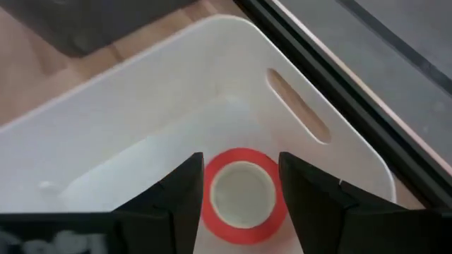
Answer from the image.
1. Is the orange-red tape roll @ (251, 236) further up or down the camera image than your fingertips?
Down
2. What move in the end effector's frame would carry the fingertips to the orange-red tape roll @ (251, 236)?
Right by 0.5 cm, down by 5.1 cm and forward by 0.8 cm
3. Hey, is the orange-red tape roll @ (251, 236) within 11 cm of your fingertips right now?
Yep
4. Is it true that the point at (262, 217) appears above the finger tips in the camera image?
Nope
